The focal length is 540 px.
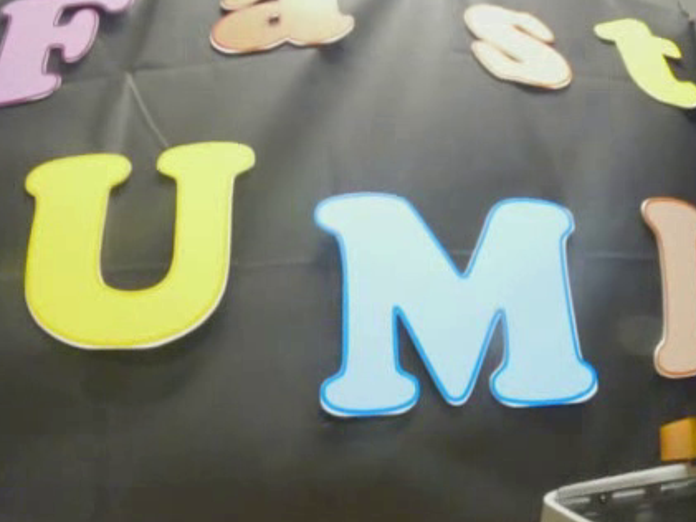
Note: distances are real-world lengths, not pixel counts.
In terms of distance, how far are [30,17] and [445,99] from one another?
3.034 ft

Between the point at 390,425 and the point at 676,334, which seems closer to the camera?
the point at 390,425

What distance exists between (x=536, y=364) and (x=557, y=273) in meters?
0.174

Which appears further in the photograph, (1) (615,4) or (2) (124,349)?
(1) (615,4)

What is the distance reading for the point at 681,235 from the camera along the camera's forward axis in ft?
2.891

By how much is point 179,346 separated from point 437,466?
0.417m

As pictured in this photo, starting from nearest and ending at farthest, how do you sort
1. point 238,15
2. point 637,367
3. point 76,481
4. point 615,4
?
point 76,481 → point 637,367 → point 238,15 → point 615,4

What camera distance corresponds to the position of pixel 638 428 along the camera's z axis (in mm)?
746

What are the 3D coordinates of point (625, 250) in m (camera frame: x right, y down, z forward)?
(0.495, -0.042, 0.855)

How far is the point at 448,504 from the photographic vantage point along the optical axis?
0.672m

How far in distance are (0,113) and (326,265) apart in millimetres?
719

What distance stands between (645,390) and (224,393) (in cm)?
68.4

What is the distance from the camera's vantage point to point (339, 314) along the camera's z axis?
74.8cm

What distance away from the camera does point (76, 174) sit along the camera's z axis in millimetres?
782

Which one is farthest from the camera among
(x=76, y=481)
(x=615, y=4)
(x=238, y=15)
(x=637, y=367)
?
(x=615, y=4)

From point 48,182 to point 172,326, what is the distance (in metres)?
0.364

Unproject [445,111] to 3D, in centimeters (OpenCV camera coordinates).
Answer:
(17.9, -31.1, 91.5)

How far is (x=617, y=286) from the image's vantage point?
82.6 cm

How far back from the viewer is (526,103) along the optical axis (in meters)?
0.944

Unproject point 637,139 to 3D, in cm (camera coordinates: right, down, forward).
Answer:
(59.2, -30.7, 95.1)

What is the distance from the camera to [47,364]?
670 mm

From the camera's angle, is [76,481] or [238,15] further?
[238,15]

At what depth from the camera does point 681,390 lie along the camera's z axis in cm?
77.9
